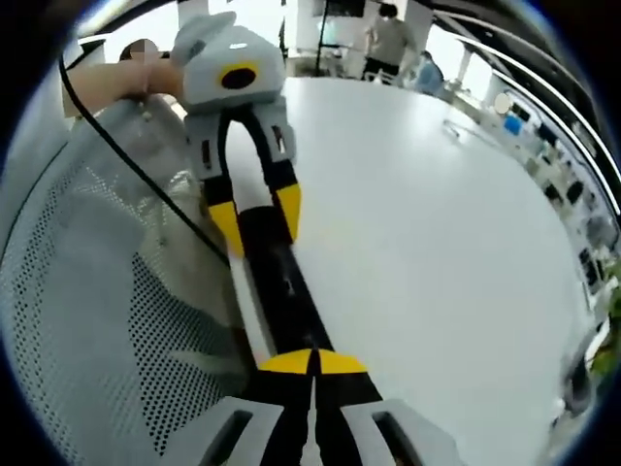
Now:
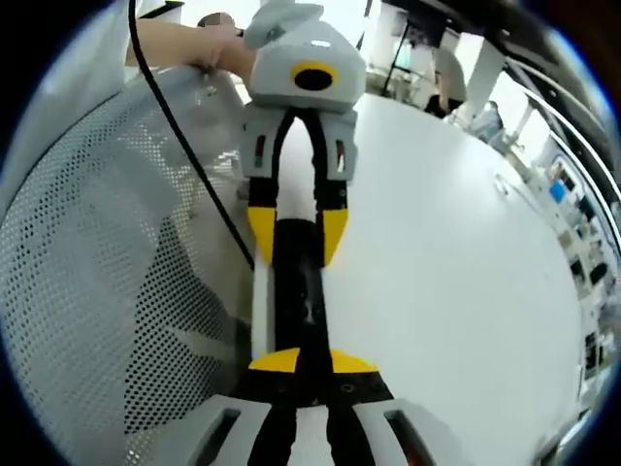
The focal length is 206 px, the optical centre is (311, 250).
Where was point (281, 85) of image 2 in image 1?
[212, 91]
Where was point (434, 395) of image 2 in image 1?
[438, 339]
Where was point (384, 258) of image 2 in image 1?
[349, 223]
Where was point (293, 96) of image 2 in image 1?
[224, 98]
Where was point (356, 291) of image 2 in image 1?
[330, 261]
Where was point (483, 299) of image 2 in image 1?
[459, 237]
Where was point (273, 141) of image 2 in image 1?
[216, 142]
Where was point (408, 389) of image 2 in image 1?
[410, 339]
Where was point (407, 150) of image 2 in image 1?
[348, 121]
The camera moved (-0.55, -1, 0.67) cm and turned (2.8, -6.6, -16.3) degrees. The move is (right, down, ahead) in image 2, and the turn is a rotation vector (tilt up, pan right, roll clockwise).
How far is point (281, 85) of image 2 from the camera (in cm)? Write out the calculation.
In image 1: (212, 91)
Lens distortion: too large to triangulate
Depth by eye ≈ 9.6 cm
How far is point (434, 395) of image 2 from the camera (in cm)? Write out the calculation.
In image 1: (438, 339)
Lens distortion: too large to triangulate
Depth by eye ≈ 12.3 cm
